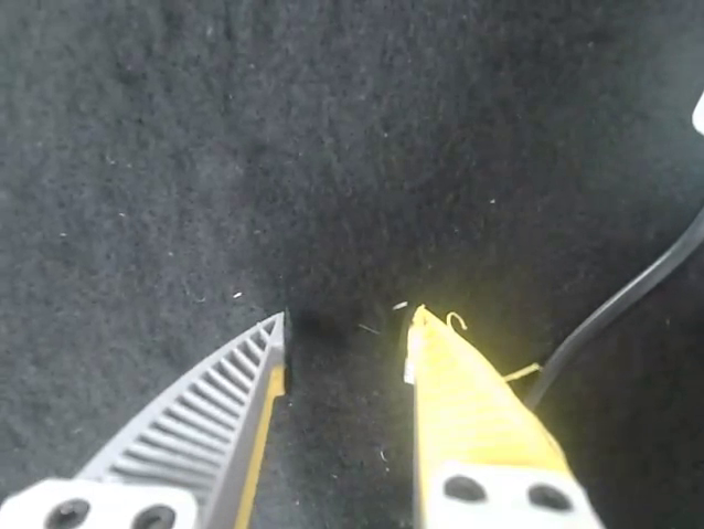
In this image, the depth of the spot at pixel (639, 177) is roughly 0.122 m.
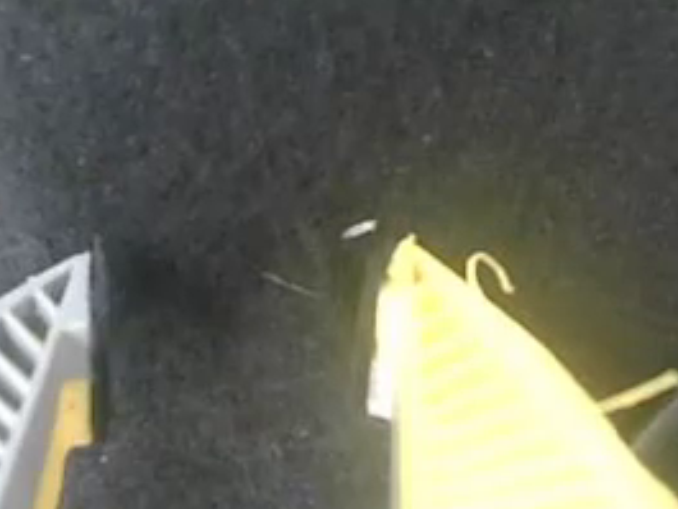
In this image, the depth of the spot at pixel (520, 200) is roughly 0.128 m.
